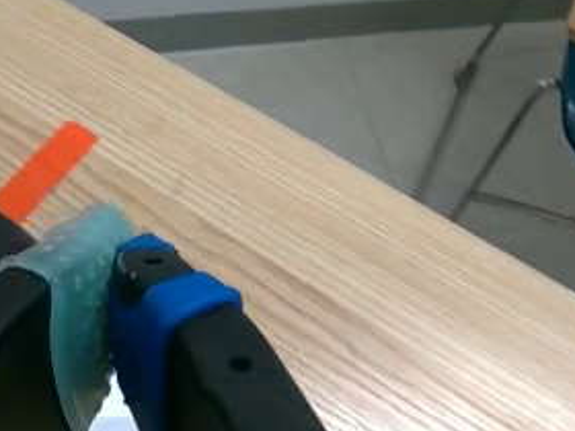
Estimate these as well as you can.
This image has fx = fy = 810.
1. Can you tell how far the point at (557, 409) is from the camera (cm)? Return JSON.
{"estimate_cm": 39.4}
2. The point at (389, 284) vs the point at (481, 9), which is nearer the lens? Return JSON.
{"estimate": "point at (389, 284)"}
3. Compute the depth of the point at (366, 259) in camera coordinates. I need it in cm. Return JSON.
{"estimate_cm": 41.5}
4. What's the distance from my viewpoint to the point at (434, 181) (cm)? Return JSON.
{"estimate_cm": 145.9}
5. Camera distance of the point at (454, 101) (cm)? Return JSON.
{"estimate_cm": 156.5}
